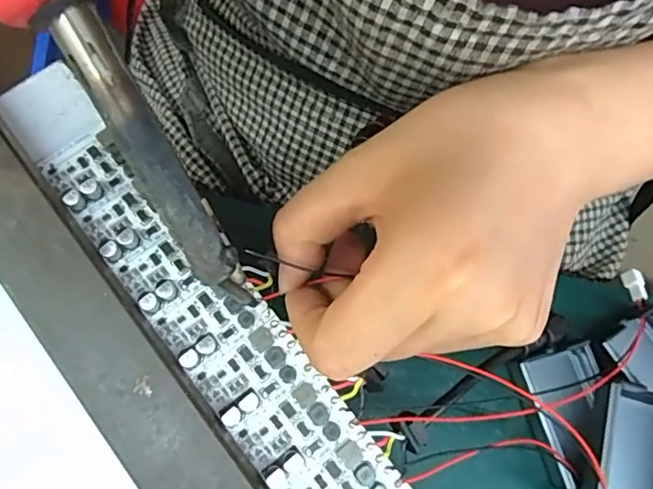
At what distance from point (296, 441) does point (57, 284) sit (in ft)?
0.313

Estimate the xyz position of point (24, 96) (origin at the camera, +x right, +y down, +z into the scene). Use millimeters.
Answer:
(-120, -59, 210)

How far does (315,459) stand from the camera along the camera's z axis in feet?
0.601

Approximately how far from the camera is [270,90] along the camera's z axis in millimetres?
324

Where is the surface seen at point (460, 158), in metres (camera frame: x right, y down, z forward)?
(0.036, -0.023, 0.154)

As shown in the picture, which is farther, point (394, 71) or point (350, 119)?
point (350, 119)

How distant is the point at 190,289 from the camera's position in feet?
0.636

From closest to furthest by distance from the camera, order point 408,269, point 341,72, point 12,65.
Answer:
point 408,269 → point 341,72 → point 12,65

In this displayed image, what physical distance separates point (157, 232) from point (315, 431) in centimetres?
9.0

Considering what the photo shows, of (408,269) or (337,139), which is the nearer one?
(408,269)

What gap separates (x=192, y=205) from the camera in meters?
0.160

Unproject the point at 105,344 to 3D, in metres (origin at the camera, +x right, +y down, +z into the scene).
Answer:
(-0.071, 0.032, 0.172)

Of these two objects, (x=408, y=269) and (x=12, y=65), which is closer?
(x=408, y=269)

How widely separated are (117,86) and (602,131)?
0.483 feet

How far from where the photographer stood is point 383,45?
18.8 centimetres

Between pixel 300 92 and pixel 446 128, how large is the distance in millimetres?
165

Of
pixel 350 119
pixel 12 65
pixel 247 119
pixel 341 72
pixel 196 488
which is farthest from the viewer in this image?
pixel 12 65

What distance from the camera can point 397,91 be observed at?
212mm

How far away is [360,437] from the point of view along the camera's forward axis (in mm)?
186

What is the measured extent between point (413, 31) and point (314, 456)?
5.57 inches

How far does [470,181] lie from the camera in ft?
0.488

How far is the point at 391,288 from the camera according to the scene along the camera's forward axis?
0.461 feet

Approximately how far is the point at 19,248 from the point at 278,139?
0.181m
